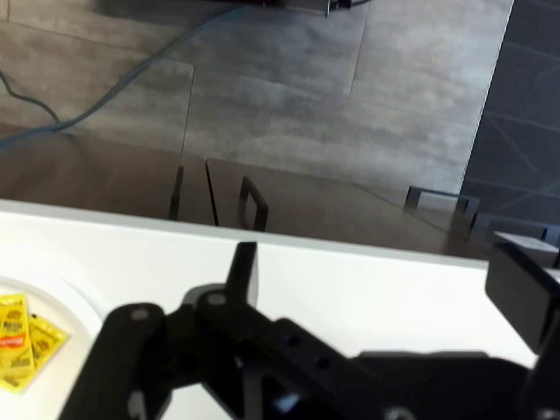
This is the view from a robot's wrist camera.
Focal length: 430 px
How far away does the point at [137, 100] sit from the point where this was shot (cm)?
122.7
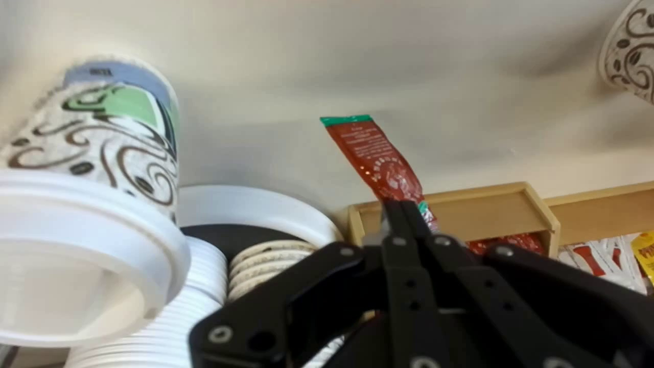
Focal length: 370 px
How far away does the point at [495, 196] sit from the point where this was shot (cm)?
32.6
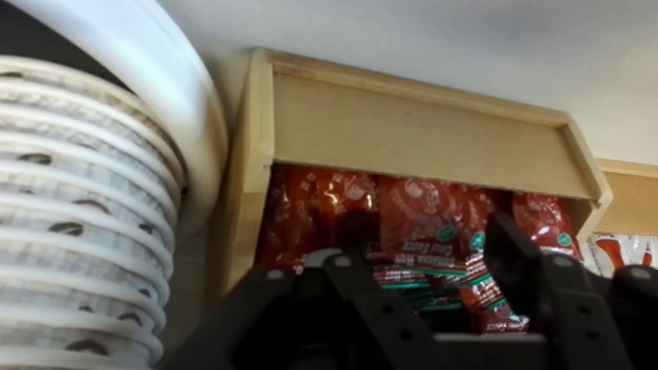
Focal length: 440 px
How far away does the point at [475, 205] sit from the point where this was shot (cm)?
17.7
